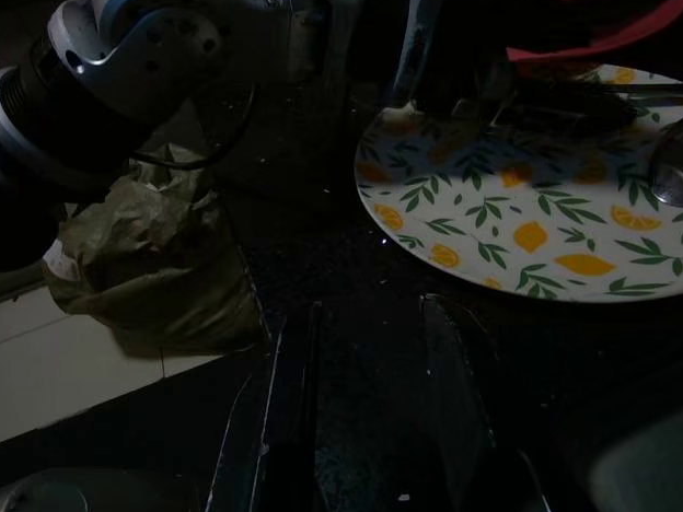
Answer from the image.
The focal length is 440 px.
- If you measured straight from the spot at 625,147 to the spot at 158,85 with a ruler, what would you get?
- Approximately 23.2 centimetres
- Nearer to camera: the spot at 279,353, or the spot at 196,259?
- The spot at 279,353
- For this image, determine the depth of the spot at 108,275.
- Approximately 82.6 centimetres
